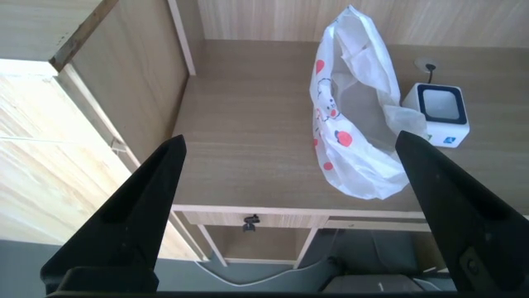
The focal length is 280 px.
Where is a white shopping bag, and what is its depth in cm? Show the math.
Pixel: (353, 140)
Edge pixels: (319, 45), (398, 191)
Span in pixels = sqrt((398 - 319)**2 + (191 - 45)**2) = 166 px
True span ~ 27.1 cm
Distance from the camera = focal length * true span / span in pixels = 280 * 27.1 / 166 = 45.7 cm
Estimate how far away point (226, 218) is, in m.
0.554
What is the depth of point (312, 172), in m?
0.508
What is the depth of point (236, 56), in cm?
69.2
